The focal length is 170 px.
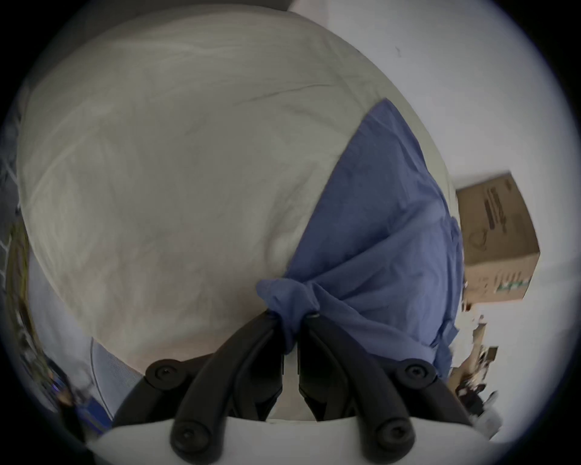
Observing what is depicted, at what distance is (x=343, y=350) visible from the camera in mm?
61

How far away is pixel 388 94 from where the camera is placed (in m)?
0.297

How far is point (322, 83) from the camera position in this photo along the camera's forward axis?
0.158 meters

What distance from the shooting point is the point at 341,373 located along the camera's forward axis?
0.051 metres

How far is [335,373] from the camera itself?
54mm

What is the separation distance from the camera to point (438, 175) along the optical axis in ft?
1.237

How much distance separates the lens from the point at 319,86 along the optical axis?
15.6cm
